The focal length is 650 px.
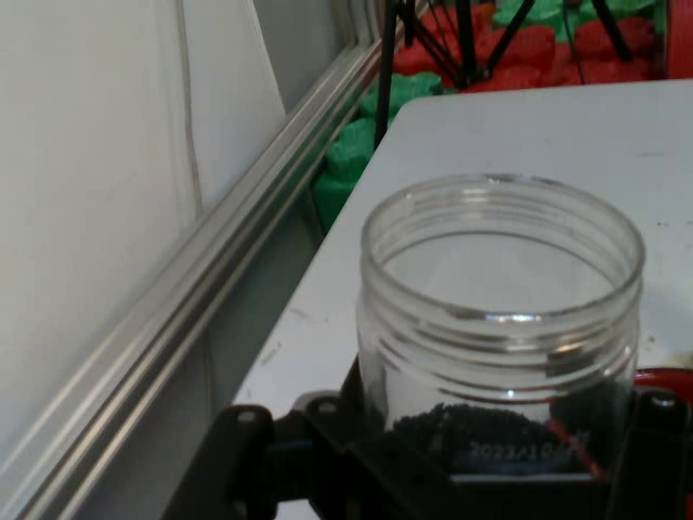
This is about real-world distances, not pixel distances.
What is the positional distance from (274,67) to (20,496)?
26.98 inches

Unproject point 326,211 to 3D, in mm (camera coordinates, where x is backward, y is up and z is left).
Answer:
(-987, 74, 31)

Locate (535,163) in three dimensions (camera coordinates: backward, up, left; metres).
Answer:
(-0.695, 0.103, -0.199)

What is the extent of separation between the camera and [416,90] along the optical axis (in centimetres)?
105.1

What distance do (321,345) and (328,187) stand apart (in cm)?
44.2

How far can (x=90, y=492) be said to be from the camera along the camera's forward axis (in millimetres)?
559

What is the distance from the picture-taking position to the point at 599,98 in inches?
30.55

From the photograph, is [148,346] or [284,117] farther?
[284,117]

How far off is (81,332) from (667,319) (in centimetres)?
53.0

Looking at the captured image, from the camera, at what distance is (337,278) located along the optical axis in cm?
61.3

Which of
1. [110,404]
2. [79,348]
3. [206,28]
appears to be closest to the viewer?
[110,404]

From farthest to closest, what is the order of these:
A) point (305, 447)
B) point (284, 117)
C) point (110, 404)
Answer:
point (284, 117) → point (110, 404) → point (305, 447)

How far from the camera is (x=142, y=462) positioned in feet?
2.39

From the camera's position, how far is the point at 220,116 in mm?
865

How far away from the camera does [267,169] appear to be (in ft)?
2.80

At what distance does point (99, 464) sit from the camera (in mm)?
571

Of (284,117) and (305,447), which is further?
(284,117)

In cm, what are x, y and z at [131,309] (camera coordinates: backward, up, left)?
(-67.2, -5.0, 22.0)

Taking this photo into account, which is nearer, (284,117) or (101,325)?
(101,325)

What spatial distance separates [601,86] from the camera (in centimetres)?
80.0

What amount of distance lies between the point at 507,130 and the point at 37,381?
562 millimetres

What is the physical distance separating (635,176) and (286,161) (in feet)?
1.40

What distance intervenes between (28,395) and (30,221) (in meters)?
0.16
